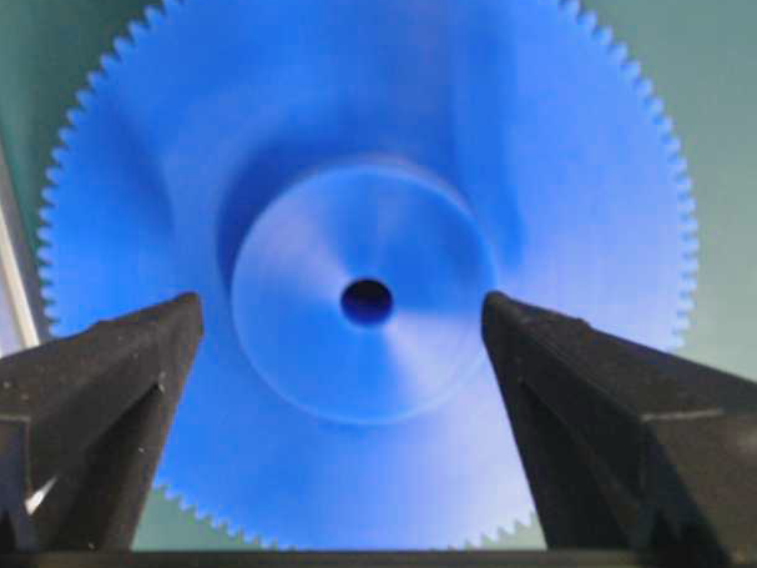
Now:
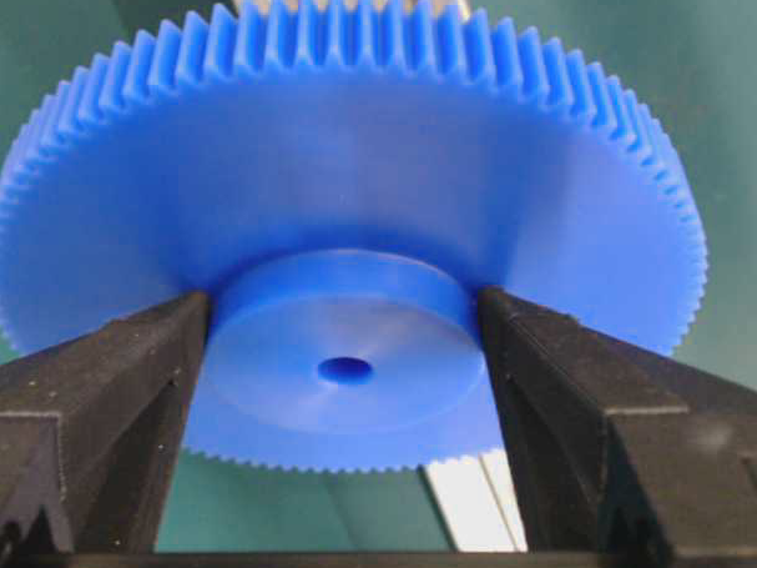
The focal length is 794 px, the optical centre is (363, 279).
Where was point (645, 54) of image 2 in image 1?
out of view
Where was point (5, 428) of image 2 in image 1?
on the gripper
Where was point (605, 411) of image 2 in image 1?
on the gripper
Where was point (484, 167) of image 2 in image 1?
out of view
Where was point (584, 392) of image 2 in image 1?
on the gripper
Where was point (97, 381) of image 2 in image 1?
on the gripper
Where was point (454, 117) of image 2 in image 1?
out of view
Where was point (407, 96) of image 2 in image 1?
out of view
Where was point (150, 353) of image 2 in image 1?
on the gripper
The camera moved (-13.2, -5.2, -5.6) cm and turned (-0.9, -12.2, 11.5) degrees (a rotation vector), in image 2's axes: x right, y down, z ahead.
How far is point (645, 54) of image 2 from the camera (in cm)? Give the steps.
Same point in image 1: out of view, so can't triangulate
Estimated depth: about 23.7 cm
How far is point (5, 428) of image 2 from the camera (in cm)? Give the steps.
Same point in image 1: it moves with the camera, so can't triangulate
Estimated depth: about 9.5 cm
